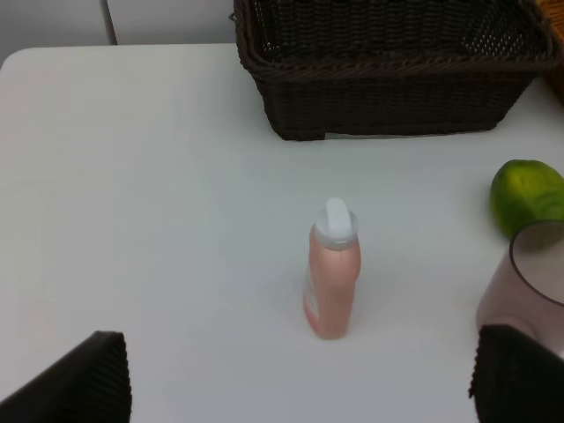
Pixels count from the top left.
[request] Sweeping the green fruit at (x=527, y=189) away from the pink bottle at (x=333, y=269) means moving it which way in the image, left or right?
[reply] Right.
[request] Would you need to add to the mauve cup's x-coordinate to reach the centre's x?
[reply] No.
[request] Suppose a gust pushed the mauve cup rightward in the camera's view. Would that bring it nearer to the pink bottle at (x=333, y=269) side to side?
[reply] No.
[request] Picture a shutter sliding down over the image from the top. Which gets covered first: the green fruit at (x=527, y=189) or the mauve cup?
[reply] The green fruit.
